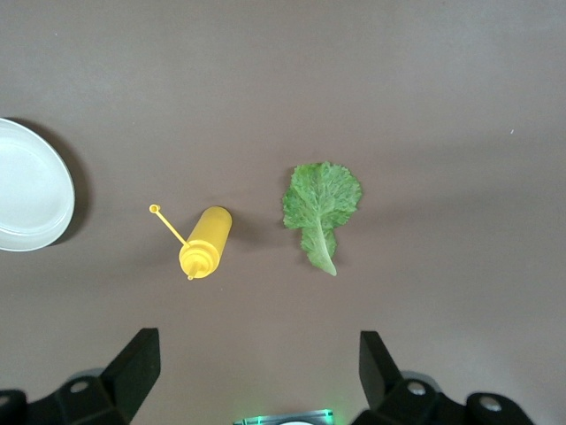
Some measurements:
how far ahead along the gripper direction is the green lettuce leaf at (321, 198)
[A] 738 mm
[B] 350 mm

[B] 350 mm

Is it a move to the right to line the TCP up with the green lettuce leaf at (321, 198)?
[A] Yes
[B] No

[A] Yes

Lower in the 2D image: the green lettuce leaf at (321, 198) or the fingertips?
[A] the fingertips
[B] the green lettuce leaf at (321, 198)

[A] the fingertips

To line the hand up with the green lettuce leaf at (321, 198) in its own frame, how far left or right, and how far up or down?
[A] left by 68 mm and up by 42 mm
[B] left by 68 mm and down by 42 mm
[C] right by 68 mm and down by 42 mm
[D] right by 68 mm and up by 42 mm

[D] right by 68 mm and up by 42 mm

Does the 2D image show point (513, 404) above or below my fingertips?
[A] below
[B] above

[A] below

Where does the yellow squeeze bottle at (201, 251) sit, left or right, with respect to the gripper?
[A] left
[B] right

[A] left

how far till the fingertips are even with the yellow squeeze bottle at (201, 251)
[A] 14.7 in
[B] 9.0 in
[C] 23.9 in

[B] 9.0 in

